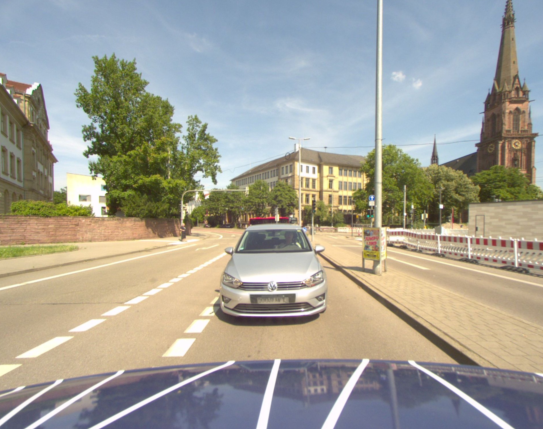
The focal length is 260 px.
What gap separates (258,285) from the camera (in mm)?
3943

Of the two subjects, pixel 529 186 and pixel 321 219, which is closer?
pixel 321 219

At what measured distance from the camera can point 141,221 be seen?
91.5ft

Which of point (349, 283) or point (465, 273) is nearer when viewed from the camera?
point (349, 283)

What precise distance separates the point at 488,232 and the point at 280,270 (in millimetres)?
16594

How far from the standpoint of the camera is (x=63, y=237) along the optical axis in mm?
21490

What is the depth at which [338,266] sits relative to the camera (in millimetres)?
8968

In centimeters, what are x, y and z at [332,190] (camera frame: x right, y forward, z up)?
(1504, 6374, 573)

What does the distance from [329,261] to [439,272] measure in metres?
3.80

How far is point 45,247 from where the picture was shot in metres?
16.9

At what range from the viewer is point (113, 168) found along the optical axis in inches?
1298

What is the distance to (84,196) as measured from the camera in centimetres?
7706

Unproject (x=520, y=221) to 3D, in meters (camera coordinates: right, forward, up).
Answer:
(13.56, 13.80, -0.39)

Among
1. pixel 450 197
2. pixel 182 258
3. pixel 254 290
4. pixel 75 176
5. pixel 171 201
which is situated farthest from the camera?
pixel 75 176

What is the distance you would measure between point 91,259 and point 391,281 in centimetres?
1371

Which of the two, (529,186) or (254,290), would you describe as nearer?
(254,290)

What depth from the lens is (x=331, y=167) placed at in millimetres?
77107

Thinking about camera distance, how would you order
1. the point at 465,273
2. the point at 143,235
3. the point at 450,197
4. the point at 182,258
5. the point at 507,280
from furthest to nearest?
the point at 450,197
the point at 143,235
the point at 182,258
the point at 465,273
the point at 507,280

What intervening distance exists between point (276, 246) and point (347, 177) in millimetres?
77057

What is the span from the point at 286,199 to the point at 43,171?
1804 inches

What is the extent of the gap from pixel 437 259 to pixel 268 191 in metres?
63.9

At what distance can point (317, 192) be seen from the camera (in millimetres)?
76907

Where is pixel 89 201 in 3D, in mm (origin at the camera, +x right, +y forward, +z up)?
(-50581, 74335, 3397)
